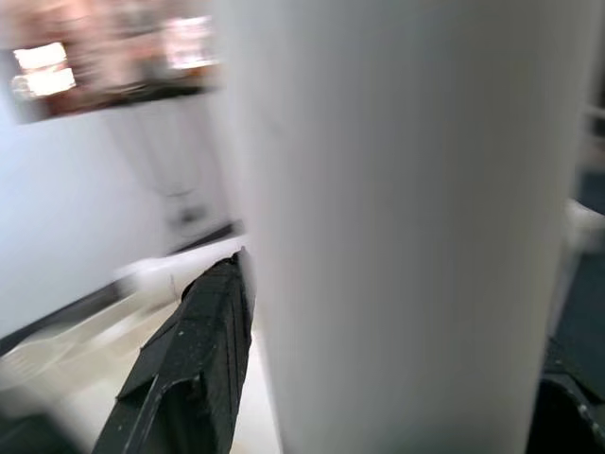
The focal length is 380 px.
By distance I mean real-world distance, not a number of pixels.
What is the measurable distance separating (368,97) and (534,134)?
2.1 centimetres

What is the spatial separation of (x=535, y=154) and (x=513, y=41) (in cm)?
1.4

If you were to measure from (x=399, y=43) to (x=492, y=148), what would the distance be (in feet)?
0.055

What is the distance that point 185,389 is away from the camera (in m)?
0.061

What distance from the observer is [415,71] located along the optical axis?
1.68 inches

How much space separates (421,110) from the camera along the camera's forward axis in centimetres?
4.4

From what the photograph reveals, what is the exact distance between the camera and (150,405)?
0.193 ft

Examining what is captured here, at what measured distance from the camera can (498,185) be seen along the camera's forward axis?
4.8cm

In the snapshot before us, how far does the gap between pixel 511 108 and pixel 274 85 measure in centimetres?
2.9

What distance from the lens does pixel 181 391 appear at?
61mm

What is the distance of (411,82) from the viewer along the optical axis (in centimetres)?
4.3

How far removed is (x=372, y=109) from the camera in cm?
4.5

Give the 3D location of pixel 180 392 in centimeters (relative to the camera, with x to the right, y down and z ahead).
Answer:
(-2.0, 2.7, 6.1)

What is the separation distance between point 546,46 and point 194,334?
0.219 feet

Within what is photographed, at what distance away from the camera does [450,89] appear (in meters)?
0.043

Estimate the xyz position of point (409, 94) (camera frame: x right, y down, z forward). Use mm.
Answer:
(12, -15, 43)

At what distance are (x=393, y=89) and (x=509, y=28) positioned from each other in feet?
0.047

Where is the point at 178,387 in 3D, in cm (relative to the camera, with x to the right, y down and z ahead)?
(-2.0, 2.6, 6.1)
